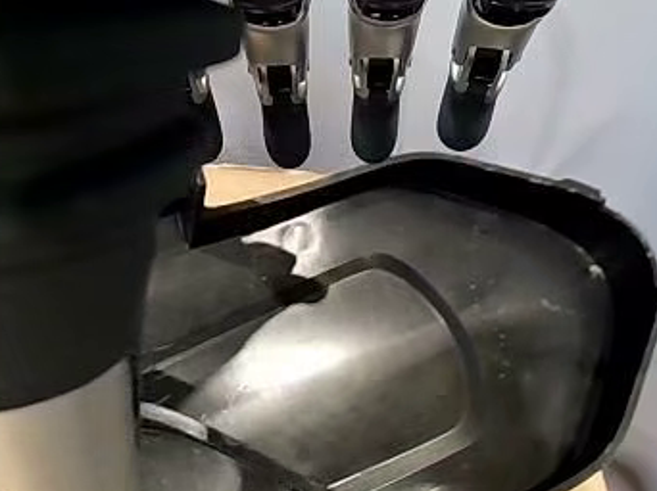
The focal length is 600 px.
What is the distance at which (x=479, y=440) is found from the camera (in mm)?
172

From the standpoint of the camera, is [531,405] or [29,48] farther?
[531,405]

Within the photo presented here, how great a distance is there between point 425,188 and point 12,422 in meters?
0.176

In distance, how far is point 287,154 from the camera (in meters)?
0.188

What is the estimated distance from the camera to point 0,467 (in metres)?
0.064

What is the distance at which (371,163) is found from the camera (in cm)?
20.4

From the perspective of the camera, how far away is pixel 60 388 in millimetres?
62

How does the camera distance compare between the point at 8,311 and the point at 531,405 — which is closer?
the point at 8,311

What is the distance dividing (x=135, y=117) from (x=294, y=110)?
0.122 meters

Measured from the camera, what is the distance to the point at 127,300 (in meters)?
0.062

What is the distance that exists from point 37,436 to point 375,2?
0.370 feet

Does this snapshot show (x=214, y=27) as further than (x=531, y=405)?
No

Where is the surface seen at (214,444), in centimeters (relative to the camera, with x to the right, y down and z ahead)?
(-2.1, 3.6, 10.9)

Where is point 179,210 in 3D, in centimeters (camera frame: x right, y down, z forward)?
(-4.6, -1.1, 19.1)

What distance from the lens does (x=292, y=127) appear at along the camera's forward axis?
6.97 inches

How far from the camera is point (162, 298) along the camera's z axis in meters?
0.185

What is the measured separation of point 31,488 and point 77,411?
11 millimetres

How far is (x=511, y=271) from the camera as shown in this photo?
0.206m

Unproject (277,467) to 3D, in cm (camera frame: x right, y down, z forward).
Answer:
(-0.9, 3.9, 10.6)
